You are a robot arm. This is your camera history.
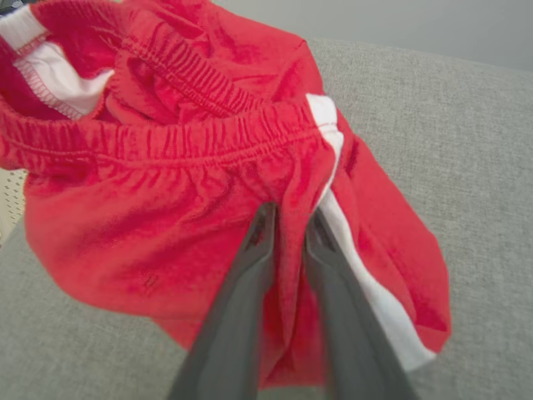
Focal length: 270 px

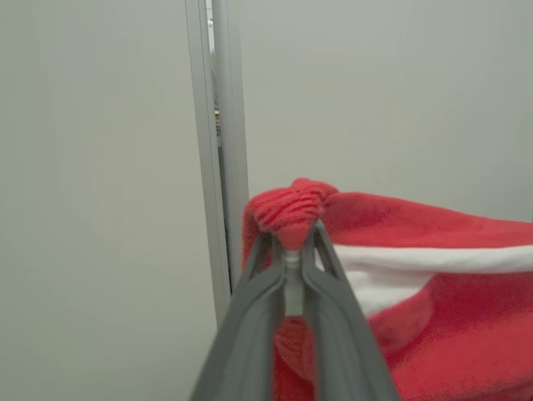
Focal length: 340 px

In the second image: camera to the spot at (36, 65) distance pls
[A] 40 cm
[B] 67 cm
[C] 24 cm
[A]
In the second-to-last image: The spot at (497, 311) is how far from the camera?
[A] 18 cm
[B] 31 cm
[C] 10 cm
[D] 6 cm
[C]
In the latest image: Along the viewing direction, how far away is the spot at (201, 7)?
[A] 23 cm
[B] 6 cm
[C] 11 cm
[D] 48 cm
[D]
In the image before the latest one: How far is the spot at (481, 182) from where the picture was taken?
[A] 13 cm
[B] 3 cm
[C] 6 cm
[A]
